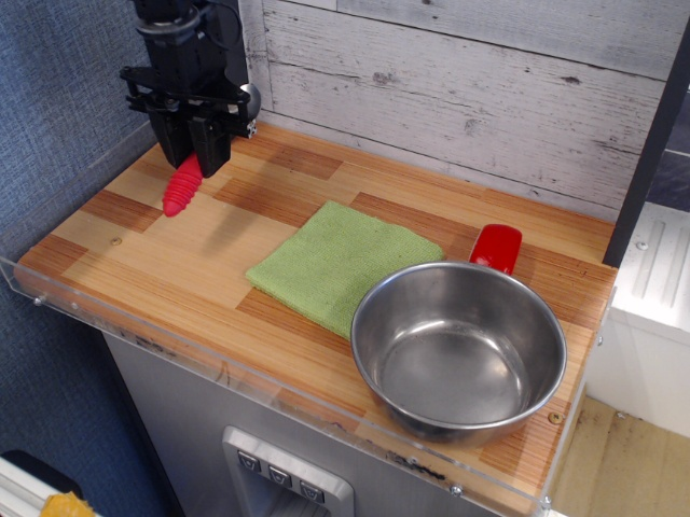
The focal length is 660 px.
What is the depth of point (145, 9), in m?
0.391
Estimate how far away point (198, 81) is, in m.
0.428
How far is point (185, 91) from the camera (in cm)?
42.3
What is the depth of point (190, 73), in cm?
41.8
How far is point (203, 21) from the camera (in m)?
0.416
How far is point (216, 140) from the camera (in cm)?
44.3
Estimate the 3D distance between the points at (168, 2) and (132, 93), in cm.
9.2
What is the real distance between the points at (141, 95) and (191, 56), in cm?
6.8
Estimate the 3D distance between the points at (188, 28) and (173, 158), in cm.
10.4
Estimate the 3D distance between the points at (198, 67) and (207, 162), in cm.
6.5
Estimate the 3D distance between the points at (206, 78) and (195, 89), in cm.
1.3
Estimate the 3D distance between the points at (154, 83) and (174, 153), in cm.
5.2
